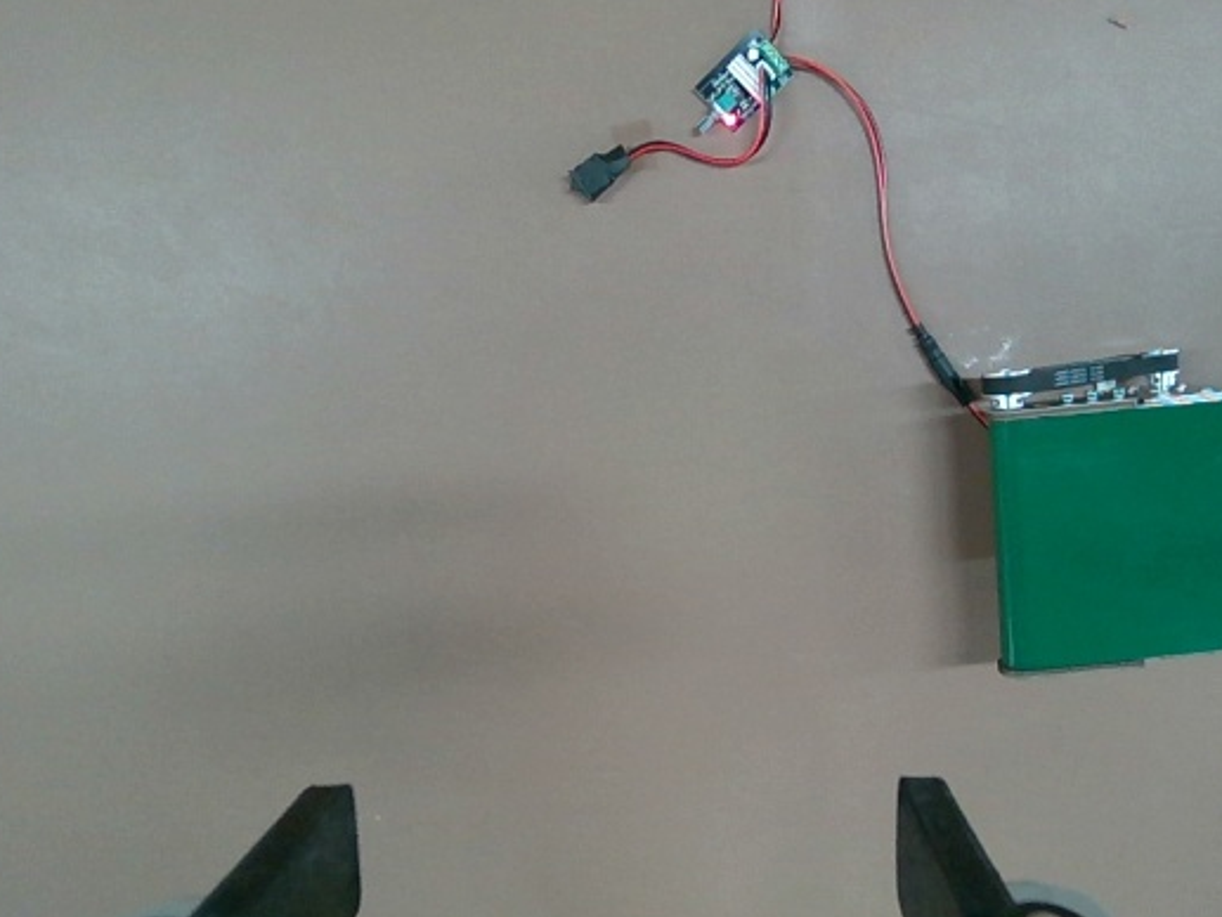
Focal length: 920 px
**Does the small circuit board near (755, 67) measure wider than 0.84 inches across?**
yes

